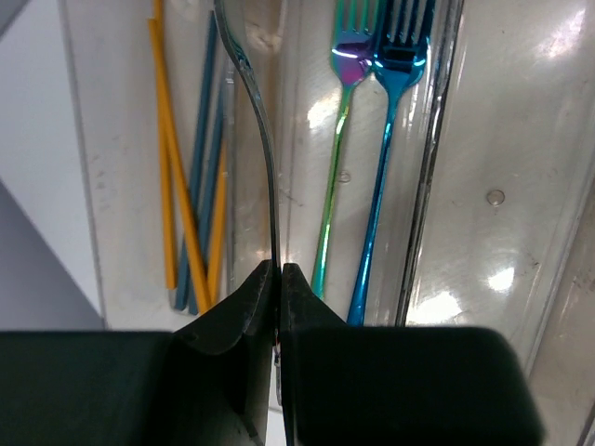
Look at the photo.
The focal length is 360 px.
distance camera to the surface at x=154, y=224: 24.2 cm.
lens-to-tray located at x=501, y=139 distance: 17.2 cm.
deeper of the surface at x=430, y=89 and the surface at x=136, y=294: The surface at x=136, y=294.
the tray located at x=501, y=139 to the surface at x=430, y=89 straight line: 4.1 cm.
